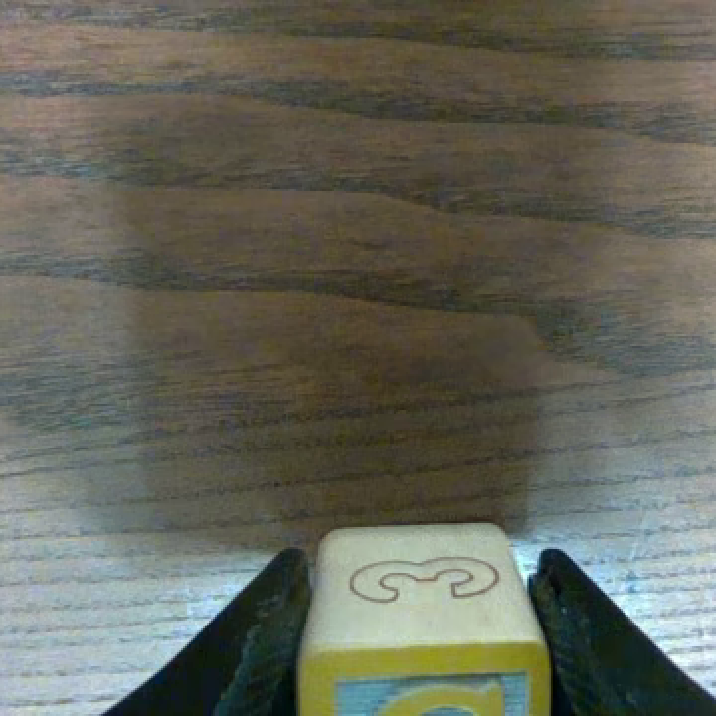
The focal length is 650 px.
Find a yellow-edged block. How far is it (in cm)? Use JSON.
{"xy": [424, 643], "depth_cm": 7.4}
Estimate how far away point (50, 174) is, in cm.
8.9
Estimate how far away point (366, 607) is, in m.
0.081
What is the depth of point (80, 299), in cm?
9.2
